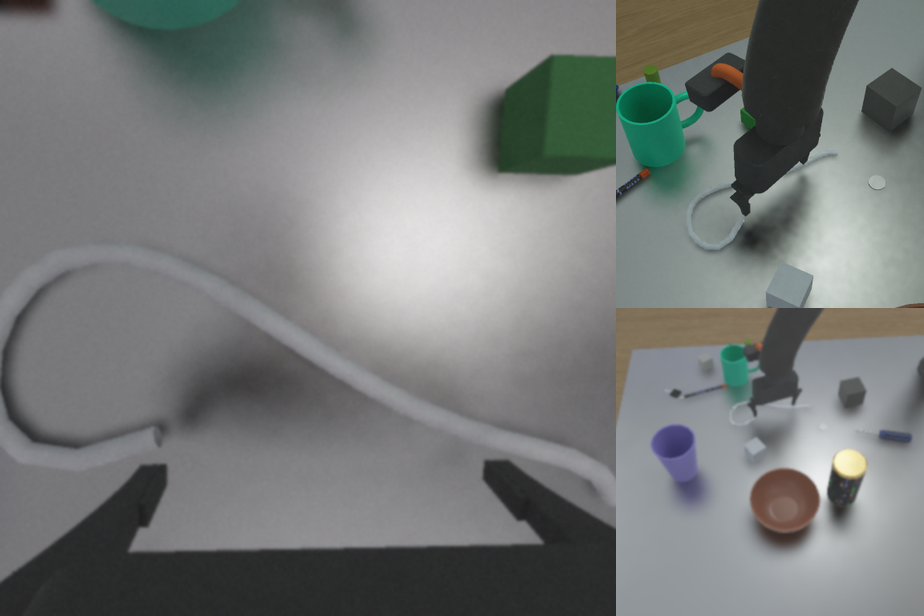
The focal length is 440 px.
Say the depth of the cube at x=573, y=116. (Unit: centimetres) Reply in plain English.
The estimated depth of the cube at x=573, y=116 from the camera is 11.1 cm.
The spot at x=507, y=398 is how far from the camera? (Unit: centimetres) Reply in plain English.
The spot at x=507, y=398 lies at roughly 14.6 cm from the camera.
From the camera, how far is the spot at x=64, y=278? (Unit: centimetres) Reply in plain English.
The camera is separated from the spot at x=64, y=278 by 13.4 cm.
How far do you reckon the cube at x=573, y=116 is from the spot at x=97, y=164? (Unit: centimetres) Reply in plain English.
The spot at x=97, y=164 lies at a distance from the cube at x=573, y=116 of about 13.1 cm.
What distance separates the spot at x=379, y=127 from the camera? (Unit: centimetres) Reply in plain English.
Seen from the camera, the spot at x=379, y=127 lies at a depth of 13.3 cm.
